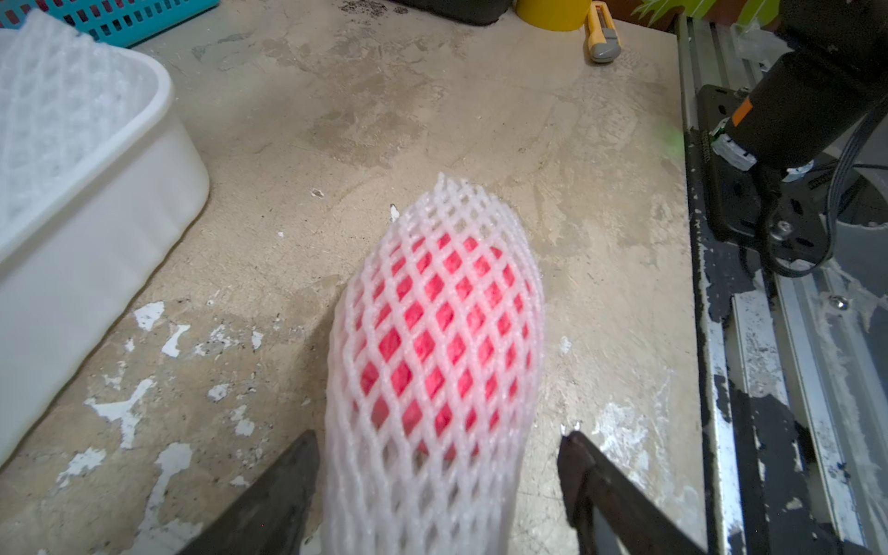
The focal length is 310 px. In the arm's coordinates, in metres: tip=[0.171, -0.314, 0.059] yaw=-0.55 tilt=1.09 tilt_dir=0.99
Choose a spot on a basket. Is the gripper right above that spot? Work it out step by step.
Basket: at (118, 21)
Spot straight below the gripper: (435, 467)
Gap right in the picture ≈ -0.283 m
Gap up in the picture ≈ 0.314 m
Picture right, in the arm's axes = (cos(yaw), sin(yaw)) = (cos(-0.55), sin(-0.55)) = (0.853, -0.523)
Picture up, in the arm's axes = (-sin(yaw), cos(yaw)) = (0.523, 0.853)
Move = gap right × picture right + gap up × picture up = -0.283 × (0.853, -0.523) + 0.314 × (0.523, 0.853) = (-0.077, 0.416) m
Goal = tip + move = (0.171, -0.314) + (-0.077, 0.416) = (0.094, 0.102) m
Length of the move = √((-0.077)² + 0.416²) = 0.423 m
Lined up (within 0.02 m)? 0.423 ≥ 0.02, so no
